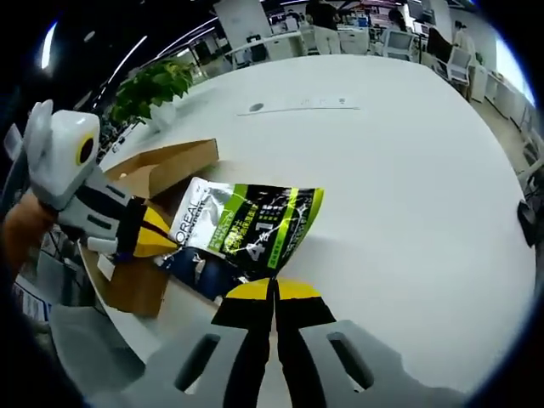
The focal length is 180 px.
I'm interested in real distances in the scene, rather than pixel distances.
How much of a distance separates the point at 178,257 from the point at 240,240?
2.98 inches

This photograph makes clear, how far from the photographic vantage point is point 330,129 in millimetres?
289

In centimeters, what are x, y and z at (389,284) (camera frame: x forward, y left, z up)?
(14.0, -12.0, -8.6)

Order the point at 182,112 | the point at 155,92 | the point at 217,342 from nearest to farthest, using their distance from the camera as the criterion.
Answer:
1. the point at 217,342
2. the point at 155,92
3. the point at 182,112

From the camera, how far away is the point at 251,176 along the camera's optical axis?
10.91 inches

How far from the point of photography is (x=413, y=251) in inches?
5.82

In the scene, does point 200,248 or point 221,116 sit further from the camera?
point 221,116

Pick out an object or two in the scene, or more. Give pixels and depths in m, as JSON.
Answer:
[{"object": "white table", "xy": [408, 169], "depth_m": 0.202}]

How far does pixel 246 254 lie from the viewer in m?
0.143

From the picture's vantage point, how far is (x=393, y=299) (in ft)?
0.427

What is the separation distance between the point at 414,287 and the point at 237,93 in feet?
2.194

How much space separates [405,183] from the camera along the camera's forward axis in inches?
7.60

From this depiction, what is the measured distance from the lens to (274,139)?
31.4 cm

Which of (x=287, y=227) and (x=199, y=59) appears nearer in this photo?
(x=287, y=227)

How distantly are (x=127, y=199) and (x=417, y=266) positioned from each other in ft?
1.032

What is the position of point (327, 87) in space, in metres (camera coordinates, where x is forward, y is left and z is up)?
(0.390, -0.144, 0.298)

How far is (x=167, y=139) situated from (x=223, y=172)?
1.182 feet

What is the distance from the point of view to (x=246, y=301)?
0.077 metres
